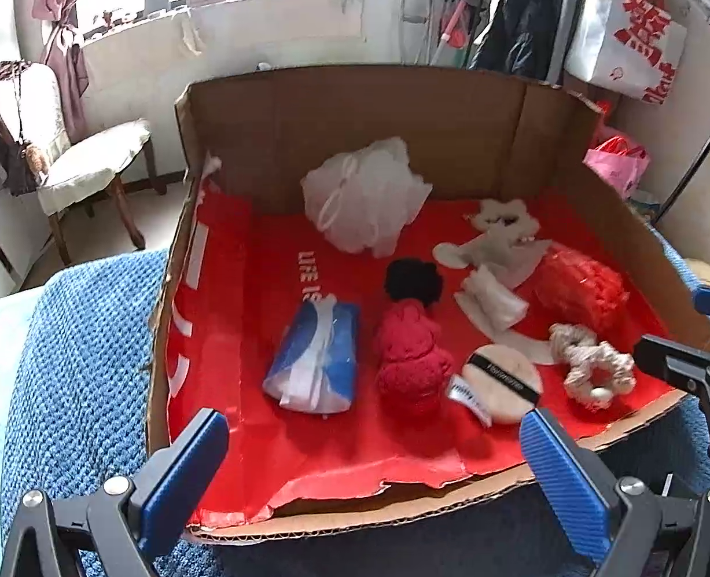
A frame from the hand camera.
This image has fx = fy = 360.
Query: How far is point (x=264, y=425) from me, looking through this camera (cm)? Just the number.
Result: 18.2
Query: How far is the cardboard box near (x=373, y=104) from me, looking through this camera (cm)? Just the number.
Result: 25.3
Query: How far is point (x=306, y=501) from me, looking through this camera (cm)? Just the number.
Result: 15.2
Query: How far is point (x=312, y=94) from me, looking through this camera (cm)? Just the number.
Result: 23.9
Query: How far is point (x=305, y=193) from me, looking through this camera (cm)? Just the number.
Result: 25.9
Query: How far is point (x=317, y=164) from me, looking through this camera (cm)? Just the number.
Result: 28.6
